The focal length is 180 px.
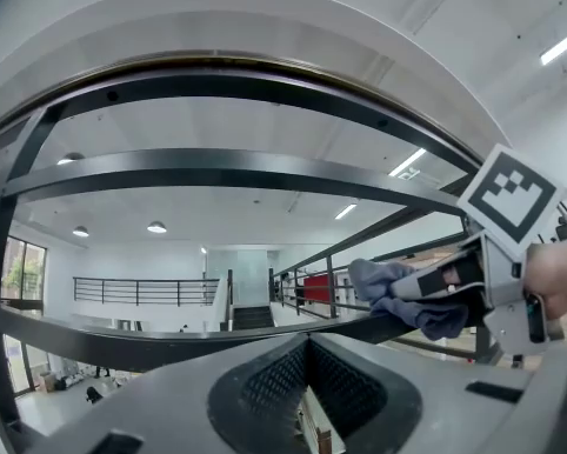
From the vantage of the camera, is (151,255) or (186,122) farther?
(151,255)

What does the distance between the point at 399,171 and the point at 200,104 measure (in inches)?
177.59

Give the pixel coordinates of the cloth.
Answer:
(422, 313)

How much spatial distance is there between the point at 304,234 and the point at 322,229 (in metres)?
0.88

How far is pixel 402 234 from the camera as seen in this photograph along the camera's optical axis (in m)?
5.24

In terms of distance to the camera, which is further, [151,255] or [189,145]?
[151,255]

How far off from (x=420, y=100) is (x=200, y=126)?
4.42m

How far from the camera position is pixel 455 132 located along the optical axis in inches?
109.91

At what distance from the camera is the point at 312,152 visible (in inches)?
172.84

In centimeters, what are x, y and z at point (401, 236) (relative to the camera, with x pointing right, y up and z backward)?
(400.5, -27.2, -528.0)

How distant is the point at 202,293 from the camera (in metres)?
6.07

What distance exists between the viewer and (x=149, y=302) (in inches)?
208.44

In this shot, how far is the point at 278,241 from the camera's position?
698.8 cm

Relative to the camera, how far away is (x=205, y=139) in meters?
3.88

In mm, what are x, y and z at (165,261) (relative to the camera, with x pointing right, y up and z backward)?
(-4527, -1215, -6201)

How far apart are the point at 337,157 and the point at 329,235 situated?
3.82 metres

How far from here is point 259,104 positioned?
10.288ft
